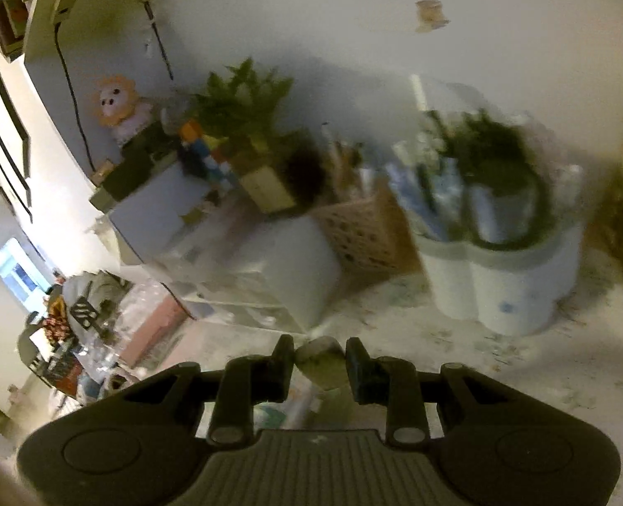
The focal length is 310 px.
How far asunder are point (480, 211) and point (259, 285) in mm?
207

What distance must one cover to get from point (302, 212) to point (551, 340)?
27.2 centimetres

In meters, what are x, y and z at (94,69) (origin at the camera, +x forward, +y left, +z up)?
(0.295, 0.304, 0.264)

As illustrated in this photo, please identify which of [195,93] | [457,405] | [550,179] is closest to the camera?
[457,405]

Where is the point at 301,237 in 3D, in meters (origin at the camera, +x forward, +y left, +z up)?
(0.324, 0.011, 0.016)

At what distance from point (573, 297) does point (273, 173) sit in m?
0.306

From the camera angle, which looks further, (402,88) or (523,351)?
(402,88)

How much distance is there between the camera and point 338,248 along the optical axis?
1.173 ft

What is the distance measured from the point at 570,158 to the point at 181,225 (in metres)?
0.429

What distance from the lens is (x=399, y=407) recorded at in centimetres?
6.6

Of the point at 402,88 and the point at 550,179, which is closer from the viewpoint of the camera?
the point at 550,179

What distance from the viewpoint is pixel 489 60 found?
0.661 ft

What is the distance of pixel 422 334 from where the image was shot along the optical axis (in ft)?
0.837

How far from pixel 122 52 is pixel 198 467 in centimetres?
50.4

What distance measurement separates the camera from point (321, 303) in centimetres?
33.9

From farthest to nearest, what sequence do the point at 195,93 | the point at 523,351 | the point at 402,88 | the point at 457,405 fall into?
the point at 195,93
the point at 402,88
the point at 523,351
the point at 457,405

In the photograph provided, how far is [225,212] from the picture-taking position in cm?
33.5

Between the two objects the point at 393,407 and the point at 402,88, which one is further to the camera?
the point at 402,88

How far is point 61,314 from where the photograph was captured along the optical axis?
1961 mm

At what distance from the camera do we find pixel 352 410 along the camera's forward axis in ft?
0.743

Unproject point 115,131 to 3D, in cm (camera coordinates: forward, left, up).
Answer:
(32.7, 25.9, 16.5)

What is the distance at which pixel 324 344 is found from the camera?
0.129 meters

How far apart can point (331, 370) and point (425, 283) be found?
7.79 inches
